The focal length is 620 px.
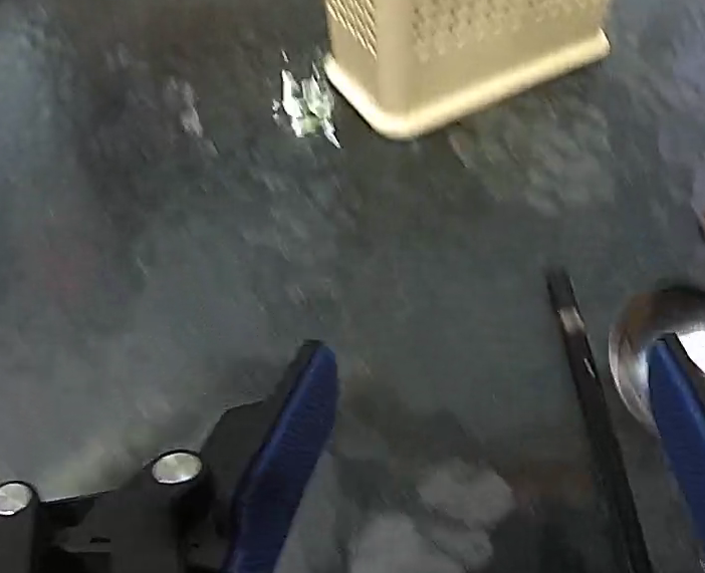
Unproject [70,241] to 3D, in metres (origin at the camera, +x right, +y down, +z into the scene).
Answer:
(-0.115, -0.014, 0.231)

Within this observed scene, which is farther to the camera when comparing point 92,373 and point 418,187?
point 418,187

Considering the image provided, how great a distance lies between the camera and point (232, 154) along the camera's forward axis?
9.88 inches

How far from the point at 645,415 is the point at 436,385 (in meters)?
0.063

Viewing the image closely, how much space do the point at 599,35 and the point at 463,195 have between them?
0.404 feet

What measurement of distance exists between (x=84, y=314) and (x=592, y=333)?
17.7 centimetres

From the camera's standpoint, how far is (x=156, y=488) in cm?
7.8

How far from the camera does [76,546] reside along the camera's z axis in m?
0.074

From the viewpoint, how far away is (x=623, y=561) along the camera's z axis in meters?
0.148

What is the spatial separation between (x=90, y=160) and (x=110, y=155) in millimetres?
10

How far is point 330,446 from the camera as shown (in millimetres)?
178

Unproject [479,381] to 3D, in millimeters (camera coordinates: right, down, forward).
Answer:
(38, 30, 186)

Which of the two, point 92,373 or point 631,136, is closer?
point 92,373

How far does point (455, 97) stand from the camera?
24.8cm

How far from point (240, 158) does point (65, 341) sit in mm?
103

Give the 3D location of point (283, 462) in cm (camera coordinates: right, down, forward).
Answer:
(-1.1, 2.7, 9.2)

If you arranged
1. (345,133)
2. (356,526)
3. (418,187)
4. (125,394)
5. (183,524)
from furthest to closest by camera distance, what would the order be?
(345,133) > (418,187) > (125,394) > (356,526) > (183,524)

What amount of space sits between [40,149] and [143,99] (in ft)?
0.187

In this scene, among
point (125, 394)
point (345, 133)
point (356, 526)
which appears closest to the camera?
point (356, 526)

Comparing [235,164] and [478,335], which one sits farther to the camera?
[235,164]

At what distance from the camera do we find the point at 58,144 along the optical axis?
266 mm

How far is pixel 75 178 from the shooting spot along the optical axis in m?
0.251

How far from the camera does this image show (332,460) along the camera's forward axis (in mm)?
176
